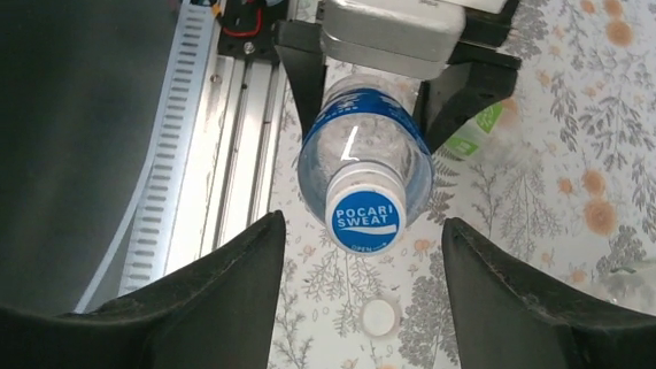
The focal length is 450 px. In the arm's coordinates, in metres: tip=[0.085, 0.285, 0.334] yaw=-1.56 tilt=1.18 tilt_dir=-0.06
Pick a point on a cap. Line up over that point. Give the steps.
Cap: at (367, 216)
Spot straight below the gripper: (357, 232)
Error right in the picture ≈ 0.003 m
Error up in the picture ≈ 0.006 m
Picture right, in the arm's axes = (cos(yaw), sin(yaw)) = (cos(-1.56), sin(-1.56)) = (0.011, -1.000)
Picture up, in the arm's axes = (-sin(yaw), cos(yaw)) = (1.000, 0.011)
Move = error right · picture right + error up · picture up = 0.003 · (0.011, -1.000) + 0.006 · (1.000, 0.011) = (0.006, -0.003) m
Goal = tip + move = (0.085, 0.285) + (0.006, -0.003) = (0.091, 0.282) m
Length of the move = √(0.006² + (-0.003)²) = 0.007 m
Lined up already (within 0.02 m)? 0.007 < 0.02, so yes
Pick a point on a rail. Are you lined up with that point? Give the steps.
Rail: at (229, 159)
Spot straight below the gripper: (357, 232)
Error right in the picture ≈ -0.092 m
Error up in the picture ≈ 0.126 m
Picture right, in the arm's axes = (cos(yaw), sin(yaw)) = (cos(-1.56), sin(-1.56)) = (0.011, -1.000)
Picture up, in the arm's axes = (-sin(yaw), cos(yaw)) = (1.000, 0.011)
Move = error right · picture right + error up · picture up = -0.092 · (0.011, -1.000) + 0.126 · (1.000, 0.011) = (0.125, 0.093) m
Goal = tip + move = (0.085, 0.285) + (0.125, 0.093) = (0.210, 0.378) m
Length of the move = √(0.125² + 0.093²) = 0.156 m
Lined up (within 0.02 m)? 0.156 ≥ 0.02, so no
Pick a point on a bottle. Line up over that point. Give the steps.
Bottle: at (364, 153)
Spot straight below the gripper: (357, 232)
Error right in the picture ≈ 0.005 m
Error up in the picture ≈ 0.037 m
Picture right, in the arm's axes = (cos(yaw), sin(yaw)) = (cos(-1.56), sin(-1.56)) = (0.011, -1.000)
Picture up, in the arm's axes = (-sin(yaw), cos(yaw)) = (1.000, 0.011)
Move = error right · picture right + error up · picture up = 0.005 · (0.011, -1.000) + 0.037 · (1.000, 0.011) = (0.037, -0.005) m
Goal = tip + move = (0.085, 0.285) + (0.037, -0.005) = (0.122, 0.280) m
Length of the move = √(0.037² + (-0.005)²) = 0.037 m
Lined up already (within 0.02 m)? 0.037 ≥ 0.02, so no
